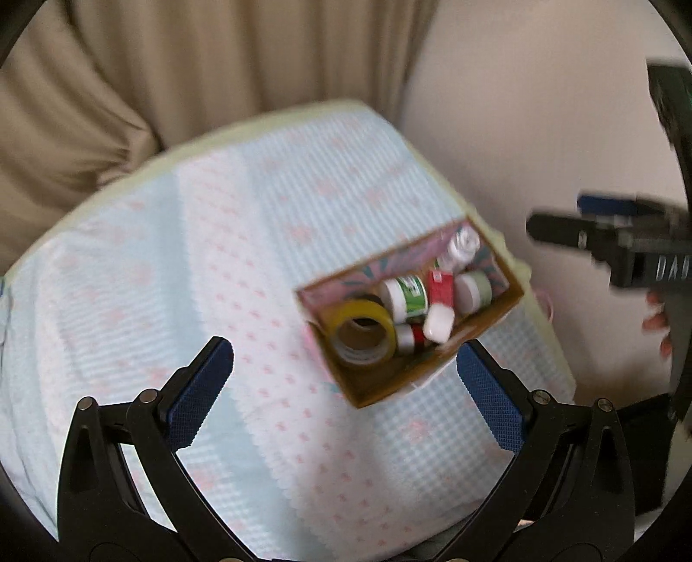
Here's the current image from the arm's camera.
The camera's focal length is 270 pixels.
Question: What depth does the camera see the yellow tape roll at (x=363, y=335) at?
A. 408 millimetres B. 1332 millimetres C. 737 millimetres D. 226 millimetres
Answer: A

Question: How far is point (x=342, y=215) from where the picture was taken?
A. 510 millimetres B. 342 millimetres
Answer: A

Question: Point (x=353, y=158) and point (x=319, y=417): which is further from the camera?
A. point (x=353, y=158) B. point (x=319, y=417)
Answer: A

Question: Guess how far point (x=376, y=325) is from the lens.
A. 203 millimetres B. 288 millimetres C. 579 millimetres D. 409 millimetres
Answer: D

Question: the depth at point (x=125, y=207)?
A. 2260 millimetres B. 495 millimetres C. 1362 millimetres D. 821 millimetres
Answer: B

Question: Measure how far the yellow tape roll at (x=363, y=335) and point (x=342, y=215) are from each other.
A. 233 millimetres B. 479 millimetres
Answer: A

